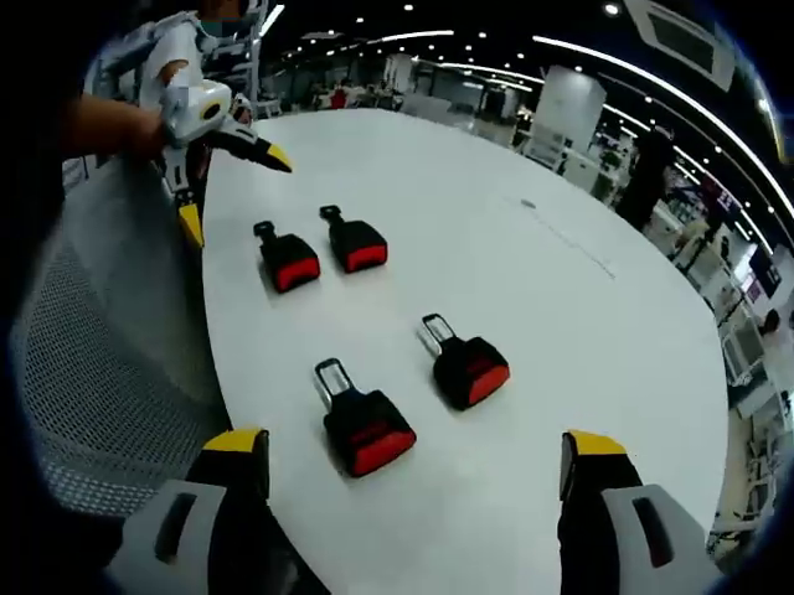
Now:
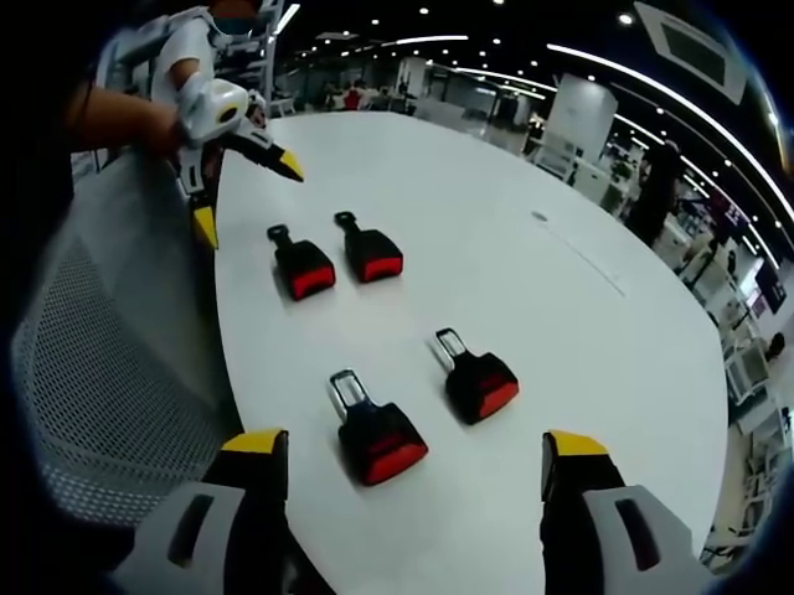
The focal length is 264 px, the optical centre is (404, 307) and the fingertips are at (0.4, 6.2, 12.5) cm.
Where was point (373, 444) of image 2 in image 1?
[357, 433]
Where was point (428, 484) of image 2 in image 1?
[418, 472]
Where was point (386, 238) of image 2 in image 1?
[370, 228]
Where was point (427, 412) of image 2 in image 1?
[414, 398]
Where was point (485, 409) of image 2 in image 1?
[475, 395]
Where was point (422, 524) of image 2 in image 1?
[413, 514]
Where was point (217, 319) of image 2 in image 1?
[204, 315]
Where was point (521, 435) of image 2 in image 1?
[514, 421]
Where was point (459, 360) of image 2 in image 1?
[446, 345]
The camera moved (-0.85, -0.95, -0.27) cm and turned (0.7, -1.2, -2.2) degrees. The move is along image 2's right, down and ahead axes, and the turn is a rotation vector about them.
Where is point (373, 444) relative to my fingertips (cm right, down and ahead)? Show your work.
Same point in image 1: (357, 433)
Lens distortion: small
Without the rotation = (357, 433) rotated by (-0.7, 1.2, 2.2) degrees = (358, 435)
Parallax in x = 358 - 373 = -15 px
Pixels from centre = 358 - 404 = -46 px
Depth = (focal length * move right - pixels from centre * move ahead) / parallax = (264 * (-0.85) - (-46) * (-0.27)) / (-15) = (-224.4 - 12.42) / (-15) = -236.82 / (-15) = 15.8 cm
Right of the camera ~ -2.1 cm
Down from the camera ~ 9.2 cm
Offset = (right, down, depth) - fingertips = (-2.1, 9.2, 15.8) - (0.4, 6.2, 12.5) = (-2.5, 3.0, 3.3) cm
Would the fingertips close on that exact spot? no
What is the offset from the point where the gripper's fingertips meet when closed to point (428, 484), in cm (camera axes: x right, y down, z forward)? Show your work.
Same point in image 1: (418, 472)
Lens distortion: too large to triangulate
Depth by eye ~ 16.6 cm
Right of the camera ~ 1.8 cm
Down from the camera ~ 13.3 cm
Offset = (right, down, depth) - fingertips = (1.8, 13.3, 16.6) - (0.4, 6.2, 12.5) = (1.4, 7.1, 4.1) cm
Would the fingertips close on that exact spot? no
